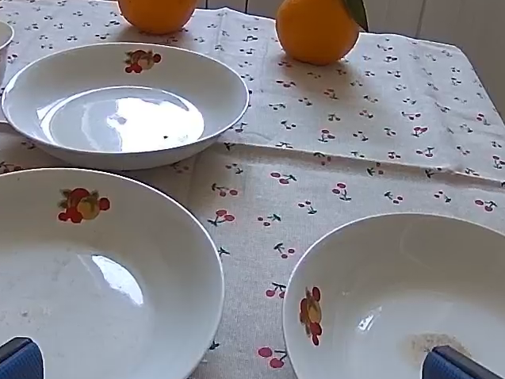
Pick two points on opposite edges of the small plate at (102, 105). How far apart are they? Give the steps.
Actual span ≈ 17.9 cm
Opposite edges: (3, 107), (246, 107)
Span in the image = 246 - 3 = 243 px
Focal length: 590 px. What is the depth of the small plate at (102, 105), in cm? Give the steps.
Distance = focal length × actual span / span in the image = 590 × 17.9 / 243 = 43.5 cm
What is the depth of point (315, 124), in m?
0.47
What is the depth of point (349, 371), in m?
0.28
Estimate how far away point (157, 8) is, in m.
0.56
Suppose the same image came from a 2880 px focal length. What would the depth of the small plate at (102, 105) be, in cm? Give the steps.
Distance = focal length × actual span / span in the image = 2880 × 17.9 / 243 = 212.1 cm
